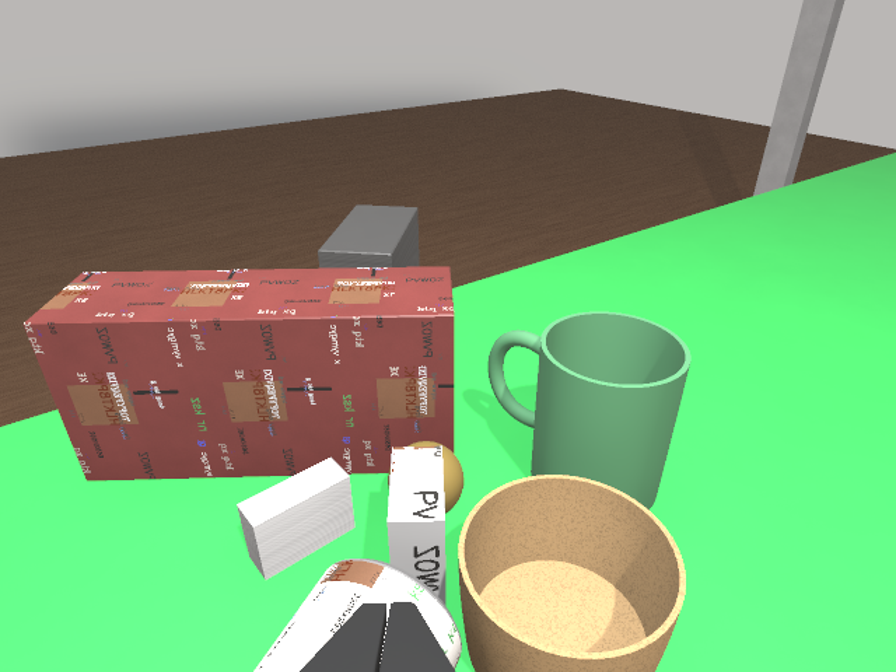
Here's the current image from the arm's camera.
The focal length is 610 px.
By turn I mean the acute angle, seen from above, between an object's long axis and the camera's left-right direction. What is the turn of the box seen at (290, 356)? about 2°
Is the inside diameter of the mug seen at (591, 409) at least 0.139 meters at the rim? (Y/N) N
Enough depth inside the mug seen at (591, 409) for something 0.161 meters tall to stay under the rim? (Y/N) N
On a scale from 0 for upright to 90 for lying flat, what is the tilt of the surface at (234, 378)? about 0°
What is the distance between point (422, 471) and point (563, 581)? about 0.096 meters
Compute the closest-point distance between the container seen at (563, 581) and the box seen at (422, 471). about 0.006 meters
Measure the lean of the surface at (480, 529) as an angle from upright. about 2°
